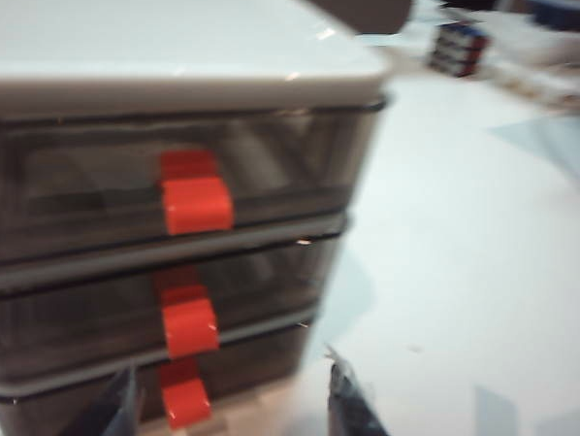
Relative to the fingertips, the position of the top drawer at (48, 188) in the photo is higher.
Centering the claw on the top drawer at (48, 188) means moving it 4.8 cm to the left and 2.9 cm up.
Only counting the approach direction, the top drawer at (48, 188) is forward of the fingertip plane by 3.4 cm.
